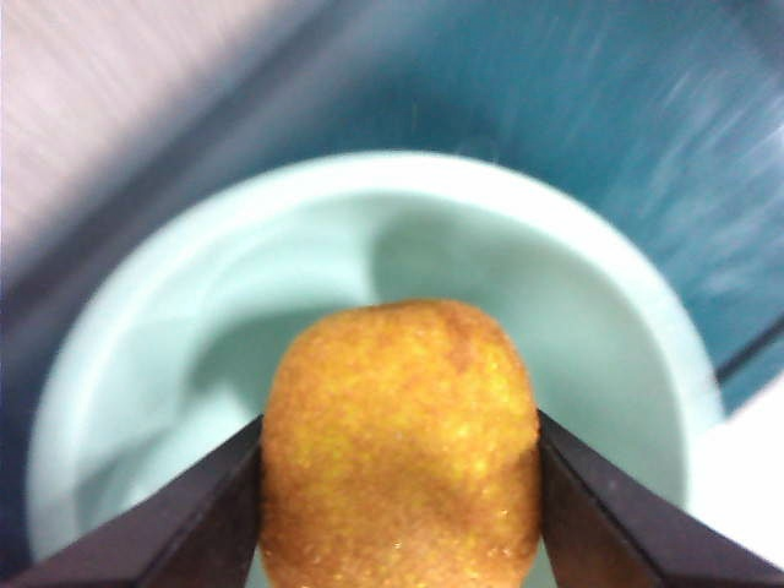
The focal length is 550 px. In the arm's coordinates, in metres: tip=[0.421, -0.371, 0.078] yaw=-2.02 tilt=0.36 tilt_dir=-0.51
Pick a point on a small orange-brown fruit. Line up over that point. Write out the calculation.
Small orange-brown fruit: pixel (403, 447)
Going straight down, the gripper lands at: (405, 428)
Error right in the image ≈ -0.001 m
Error up in the image ≈ 0.003 m
Image right, in the arm's axes = (cos(yaw), sin(yaw)) = (cos(-2.02), sin(-2.02)) = (-0.434, -0.901)
Image up, in the arm's axes = (-sin(yaw), cos(yaw)) = (0.901, -0.434)
Move = error right * image right + error up * image up = -0.001 * (-0.434, -0.901) + 0.003 * (0.901, -0.434) = (0.003, 0.000) m
New position = tip + move = (0.421, -0.371) + (0.003, 0.000) = (0.424, -0.371) m
Length of the move = sqrt(0.003^2 + 0.000^2) = 0.003 m
Lined up to begin with (within 0.02 m)? 0.003 < 0.02, so yes
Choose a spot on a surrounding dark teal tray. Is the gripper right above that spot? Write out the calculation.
Surrounding dark teal tray: pixel (686, 136)
Going straight down, the gripper lands at: (405, 428)
Error right in the image ≈ 0.083 m
Error up in the image ≈ 0.074 m
Image right, in the arm's axes = (cos(yaw), sin(yaw)) = (cos(-2.02), sin(-2.02)) = (-0.434, -0.901)
Image up, in the arm's axes = (-sin(yaw), cos(yaw)) = (0.901, -0.434)
Move = error right * image right + error up * image up = 0.083 * (-0.434, -0.901) + 0.074 * (0.901, -0.434) = (0.031, -0.107) m
New position = tip + move = (0.421, -0.371) + (0.031, -0.107) = (0.452, -0.478) m
Length of the move = sqrt(0.031^2 + (-0.107)^2) = 0.111 m
Lined up (within 0.02 m)? 0.111 >= 0.02, so no
